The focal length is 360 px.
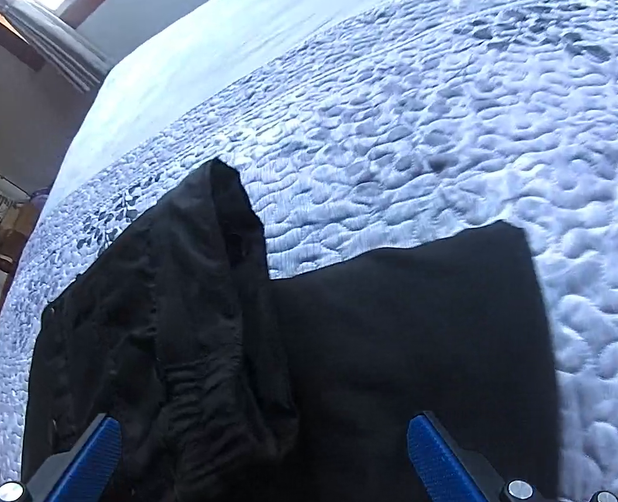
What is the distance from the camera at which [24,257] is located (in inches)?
26.75

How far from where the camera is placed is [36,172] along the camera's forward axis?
207.3cm

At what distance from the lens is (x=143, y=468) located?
0.11m

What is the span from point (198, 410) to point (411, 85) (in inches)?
12.84

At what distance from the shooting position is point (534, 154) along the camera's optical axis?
0.665 ft

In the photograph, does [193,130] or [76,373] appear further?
[193,130]

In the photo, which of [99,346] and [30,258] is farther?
[30,258]

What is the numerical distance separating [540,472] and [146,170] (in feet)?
1.89

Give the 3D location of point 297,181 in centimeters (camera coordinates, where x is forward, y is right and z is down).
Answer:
(30.4, -0.9, -6.0)

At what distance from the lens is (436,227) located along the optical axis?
0.22 metres

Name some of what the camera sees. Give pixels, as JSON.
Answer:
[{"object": "pants", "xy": [411, 353]}]

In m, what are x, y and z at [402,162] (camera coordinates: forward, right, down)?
(0.258, 0.070, -0.067)

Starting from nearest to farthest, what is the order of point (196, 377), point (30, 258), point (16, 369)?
point (196, 377) → point (16, 369) → point (30, 258)

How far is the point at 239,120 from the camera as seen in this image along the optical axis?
443mm

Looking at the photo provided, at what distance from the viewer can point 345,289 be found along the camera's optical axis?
0.14 meters

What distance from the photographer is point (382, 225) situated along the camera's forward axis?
0.780 ft

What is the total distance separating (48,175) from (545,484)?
2946 millimetres

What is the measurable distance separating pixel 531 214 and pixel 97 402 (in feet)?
0.83
